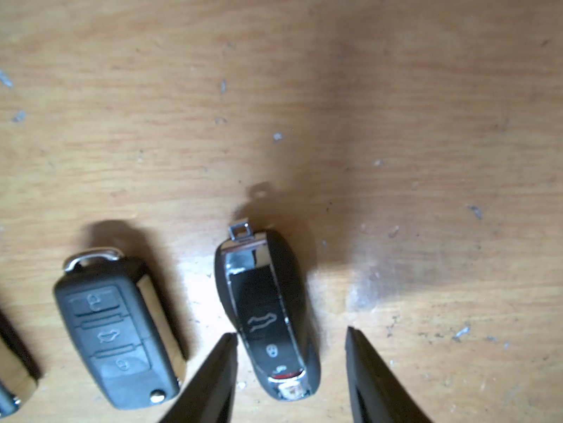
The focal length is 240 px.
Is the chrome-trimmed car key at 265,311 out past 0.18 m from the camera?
no
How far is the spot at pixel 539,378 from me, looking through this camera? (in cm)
About 11.5 cm from the camera.
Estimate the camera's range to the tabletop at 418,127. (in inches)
Its depth is about 3.1 in.
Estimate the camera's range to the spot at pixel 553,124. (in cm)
It's about 7.8 cm away.
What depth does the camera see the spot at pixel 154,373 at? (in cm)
9.8 cm, roughly.
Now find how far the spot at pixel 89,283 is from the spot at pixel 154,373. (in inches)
I get 1.7 in.
